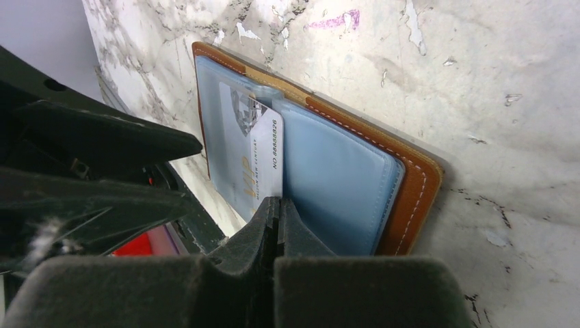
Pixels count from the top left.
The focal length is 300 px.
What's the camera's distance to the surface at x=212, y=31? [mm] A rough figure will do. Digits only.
166
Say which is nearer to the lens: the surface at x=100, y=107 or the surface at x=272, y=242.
surface at x=272, y=242
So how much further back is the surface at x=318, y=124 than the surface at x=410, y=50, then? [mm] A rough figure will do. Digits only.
27
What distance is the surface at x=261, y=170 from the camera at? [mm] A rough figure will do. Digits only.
151
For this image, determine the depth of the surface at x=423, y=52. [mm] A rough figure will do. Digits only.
80
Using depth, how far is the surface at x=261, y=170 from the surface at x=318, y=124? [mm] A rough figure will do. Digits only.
51
